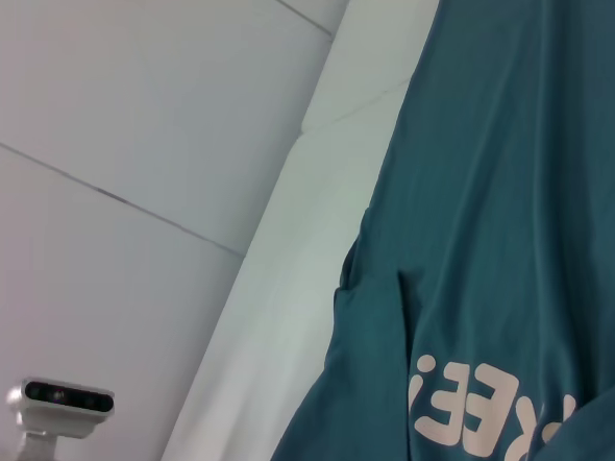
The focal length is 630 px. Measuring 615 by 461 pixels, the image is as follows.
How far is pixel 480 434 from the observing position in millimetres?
379

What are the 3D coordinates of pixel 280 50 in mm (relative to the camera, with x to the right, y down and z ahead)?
(-44, -301, 1058)

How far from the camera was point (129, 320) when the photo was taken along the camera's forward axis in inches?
38.74

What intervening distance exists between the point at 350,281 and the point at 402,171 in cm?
11.8

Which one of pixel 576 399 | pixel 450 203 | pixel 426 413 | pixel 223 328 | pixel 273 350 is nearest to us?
pixel 576 399

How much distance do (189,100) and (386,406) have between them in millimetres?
672

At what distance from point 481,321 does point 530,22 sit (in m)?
0.265

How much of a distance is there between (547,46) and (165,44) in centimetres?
65.9

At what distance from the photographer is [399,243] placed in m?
0.560

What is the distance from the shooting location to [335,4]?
3.587ft

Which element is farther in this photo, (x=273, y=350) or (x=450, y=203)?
(x=273, y=350)

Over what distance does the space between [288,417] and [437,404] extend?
232mm

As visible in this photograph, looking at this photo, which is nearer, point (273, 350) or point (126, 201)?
point (273, 350)

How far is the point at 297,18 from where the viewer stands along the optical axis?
3.504ft

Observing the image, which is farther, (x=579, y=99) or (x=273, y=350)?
(x=273, y=350)

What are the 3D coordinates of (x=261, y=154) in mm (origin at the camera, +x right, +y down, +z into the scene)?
(-77, -126, 1053)

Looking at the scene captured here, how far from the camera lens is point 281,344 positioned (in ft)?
2.312

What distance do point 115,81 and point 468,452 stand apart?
773mm

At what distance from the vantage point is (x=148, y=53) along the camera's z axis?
969 millimetres

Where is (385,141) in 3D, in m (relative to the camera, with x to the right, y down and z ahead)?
(0.087, -0.100, 0.702)

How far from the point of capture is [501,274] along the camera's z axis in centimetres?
42.5

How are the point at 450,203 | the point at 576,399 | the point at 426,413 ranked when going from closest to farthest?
the point at 576,399
the point at 426,413
the point at 450,203

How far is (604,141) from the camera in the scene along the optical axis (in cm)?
39.7
